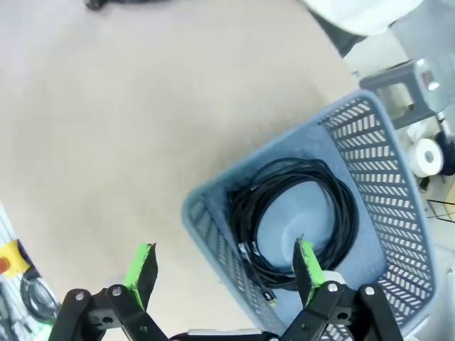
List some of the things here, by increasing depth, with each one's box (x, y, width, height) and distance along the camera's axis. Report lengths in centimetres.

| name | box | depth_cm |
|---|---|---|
| blue plastic basket | [183, 91, 254, 244] | 28.5 |
| coiled black cable | [228, 158, 130, 133] | 32.2 |
| gray plastic stool | [360, 58, 91, 71] | 84.2 |
| white tape roll | [407, 139, 37, 39] | 119.1 |

